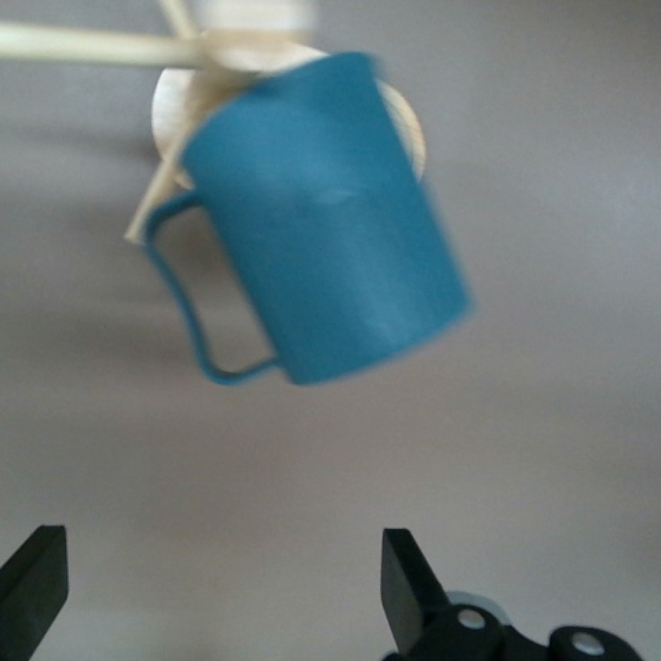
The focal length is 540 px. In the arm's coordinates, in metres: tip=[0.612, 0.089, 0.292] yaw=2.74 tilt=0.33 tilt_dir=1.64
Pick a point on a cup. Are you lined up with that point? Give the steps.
Cup: at (313, 198)
Where the gripper would land: (190, 280)
Offset right in the image ≈ 0.038 m
Offset up in the image ≈ 0.094 m
Image right, in the arm's axes = (cos(yaw), sin(yaw)) = (cos(2.74), sin(2.74)) = (-0.920, 0.391)
Image up, in the arm's axes = (-sin(yaw), cos(yaw)) = (-0.391, -0.920)
Move = offset right × image right + offset up × image up = 0.038 × (-0.920, 0.391) + 0.094 × (-0.391, -0.920) = (-0.072, -0.072) m
New position = tip + move = (0.612, 0.089) + (-0.072, -0.072) = (0.540, 0.017) m
Length of the move = √((-0.072)² + (-0.072)²) = 0.102 m
Lined up (within 0.02 m)? 0.102 ≥ 0.02, so no
